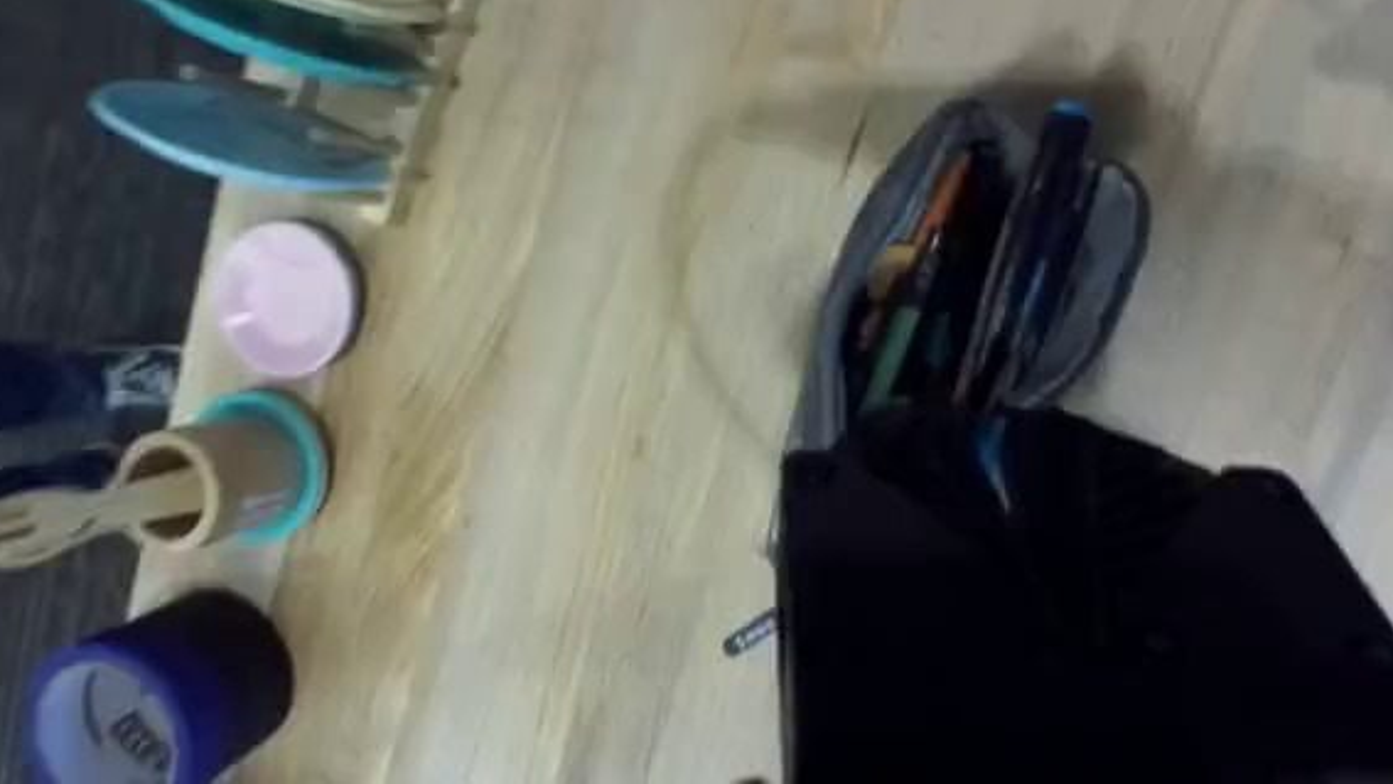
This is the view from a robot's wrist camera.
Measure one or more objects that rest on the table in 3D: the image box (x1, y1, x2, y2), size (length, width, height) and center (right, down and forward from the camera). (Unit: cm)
1. pink cup: [211, 221, 361, 378]; [8.1, 7.6, 1.6]; [-20.6, -4.9, 47.6] cm

